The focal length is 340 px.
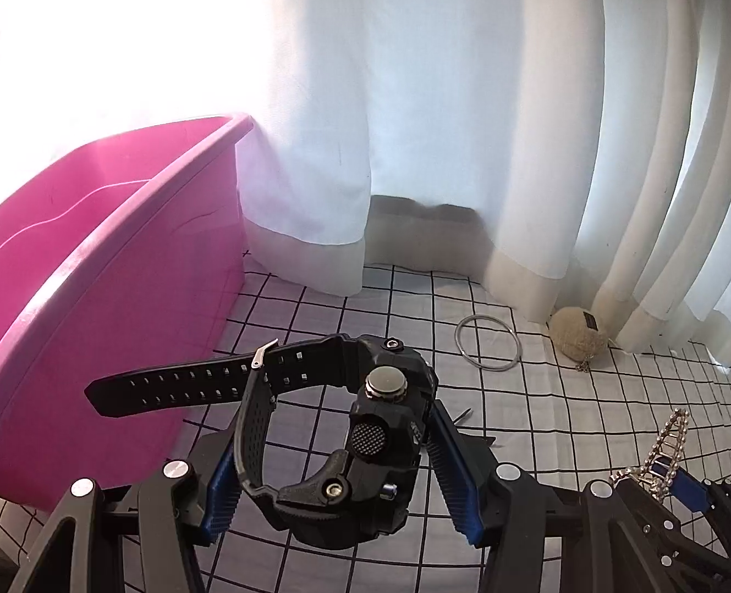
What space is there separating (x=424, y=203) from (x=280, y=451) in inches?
11.10

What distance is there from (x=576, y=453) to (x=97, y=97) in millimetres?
608

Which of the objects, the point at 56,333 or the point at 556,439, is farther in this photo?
the point at 556,439

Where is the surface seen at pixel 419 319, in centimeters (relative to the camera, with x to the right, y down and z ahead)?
(5.5, 2.3, 34.4)

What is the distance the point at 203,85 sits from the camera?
0.924ft

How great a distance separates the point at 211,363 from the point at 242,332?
213mm

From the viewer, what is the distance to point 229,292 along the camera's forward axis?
1.046 feet

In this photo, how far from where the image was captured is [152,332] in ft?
0.59

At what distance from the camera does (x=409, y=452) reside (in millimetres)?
72

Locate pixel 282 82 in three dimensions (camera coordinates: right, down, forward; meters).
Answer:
(-0.059, -0.164, 0.213)

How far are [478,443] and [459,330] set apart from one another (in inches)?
10.19

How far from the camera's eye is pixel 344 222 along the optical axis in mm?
307

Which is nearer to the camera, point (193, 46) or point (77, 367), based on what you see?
point (77, 367)

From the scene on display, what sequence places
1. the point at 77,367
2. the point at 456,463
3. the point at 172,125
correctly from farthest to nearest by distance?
the point at 172,125 → the point at 77,367 → the point at 456,463

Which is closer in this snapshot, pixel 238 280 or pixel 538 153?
pixel 538 153

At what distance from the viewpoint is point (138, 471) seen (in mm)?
169

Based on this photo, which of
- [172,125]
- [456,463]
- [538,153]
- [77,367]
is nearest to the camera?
[456,463]

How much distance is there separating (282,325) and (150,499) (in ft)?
0.90

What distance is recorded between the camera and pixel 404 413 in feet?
0.25

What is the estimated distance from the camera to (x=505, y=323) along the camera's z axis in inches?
13.61

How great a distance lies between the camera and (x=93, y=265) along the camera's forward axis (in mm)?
106

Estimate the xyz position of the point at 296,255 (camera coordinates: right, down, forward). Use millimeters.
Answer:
(-71, -43, 340)

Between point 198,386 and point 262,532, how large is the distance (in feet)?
0.49
